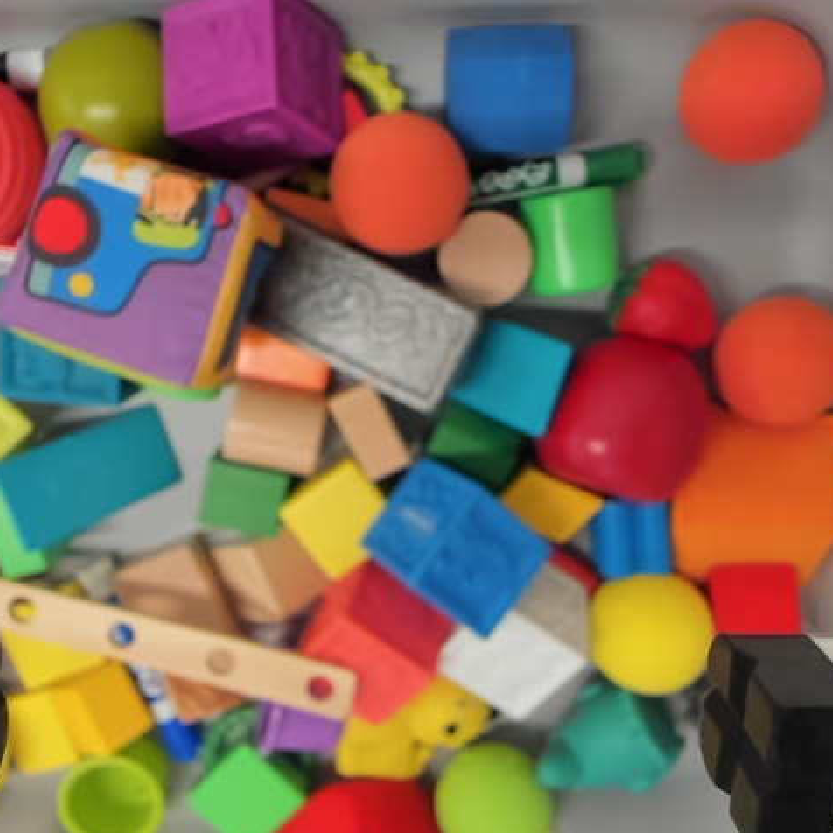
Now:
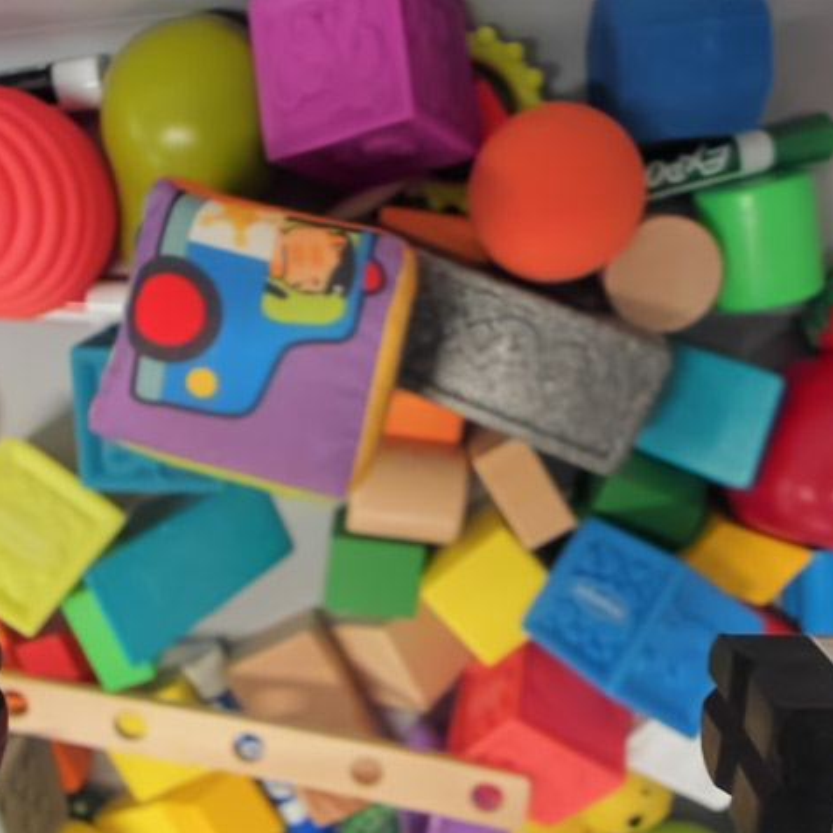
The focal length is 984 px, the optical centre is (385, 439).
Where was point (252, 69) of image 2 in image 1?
[160, 62]
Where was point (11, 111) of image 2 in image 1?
out of view
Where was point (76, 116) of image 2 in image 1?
[22, 94]
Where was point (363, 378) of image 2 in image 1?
[210, 294]
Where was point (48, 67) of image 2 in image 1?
[4, 54]
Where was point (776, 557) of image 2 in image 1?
[574, 502]
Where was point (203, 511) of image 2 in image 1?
[103, 431]
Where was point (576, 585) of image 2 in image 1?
[403, 508]
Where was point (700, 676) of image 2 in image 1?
[494, 587]
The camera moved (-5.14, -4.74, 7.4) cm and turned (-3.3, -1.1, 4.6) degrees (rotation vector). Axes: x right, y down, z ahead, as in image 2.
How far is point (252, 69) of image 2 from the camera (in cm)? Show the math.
In image 1: (160, 62)
Lens distortion: small
Corrected for the turn = (160, 62) rotated by (3.3, 1.1, -4.6) degrees = (142, 17)
Parallax in x = 142 - 252 = -110 px
Pixels from centre = 142 - 385 = -243 px
Depth = (focal length * move right - pixels from centre * move ahead) / parallax = (984 * (-5.14) - (-243) * 7.4) / (-110) = (-5057.76 - (-1798.2)) / (-110) = -3259.56 / (-110) = 29.6 cm
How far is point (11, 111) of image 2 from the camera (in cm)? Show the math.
In image 1: out of view, so can't triangulate
Depth by eye: about 30.4 cm
